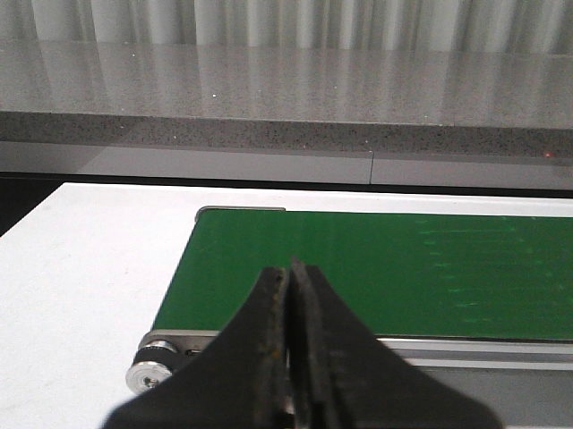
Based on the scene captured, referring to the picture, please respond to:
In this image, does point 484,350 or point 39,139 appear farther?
point 39,139

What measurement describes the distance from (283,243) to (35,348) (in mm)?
206

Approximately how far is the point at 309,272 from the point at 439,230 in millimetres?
284

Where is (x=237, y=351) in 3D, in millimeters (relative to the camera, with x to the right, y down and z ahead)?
(-8, 27, 75)

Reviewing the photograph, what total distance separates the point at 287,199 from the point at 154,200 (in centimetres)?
17.0

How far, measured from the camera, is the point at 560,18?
3.428ft

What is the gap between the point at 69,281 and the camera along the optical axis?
412mm

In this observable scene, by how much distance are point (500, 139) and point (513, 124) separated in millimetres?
25

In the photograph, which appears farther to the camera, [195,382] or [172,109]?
[172,109]

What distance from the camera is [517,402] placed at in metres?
0.285

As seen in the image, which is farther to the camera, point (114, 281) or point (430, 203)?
point (430, 203)

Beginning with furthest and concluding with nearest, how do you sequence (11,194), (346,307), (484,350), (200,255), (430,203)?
(11,194)
(430,203)
(200,255)
(484,350)
(346,307)

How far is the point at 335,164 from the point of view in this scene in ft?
1.912

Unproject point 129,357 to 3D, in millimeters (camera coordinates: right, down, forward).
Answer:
(-119, 123, 332)

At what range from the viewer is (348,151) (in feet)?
1.860

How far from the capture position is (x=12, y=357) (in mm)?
331

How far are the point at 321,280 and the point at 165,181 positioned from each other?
0.529m

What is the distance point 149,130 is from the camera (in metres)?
0.571

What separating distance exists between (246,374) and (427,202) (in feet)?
1.741

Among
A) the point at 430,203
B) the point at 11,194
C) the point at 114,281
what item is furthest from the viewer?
the point at 11,194

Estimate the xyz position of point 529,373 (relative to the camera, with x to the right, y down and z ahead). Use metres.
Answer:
(0.147, 0.109, 0.269)

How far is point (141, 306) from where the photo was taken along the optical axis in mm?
382

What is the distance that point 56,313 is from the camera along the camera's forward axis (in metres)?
0.374
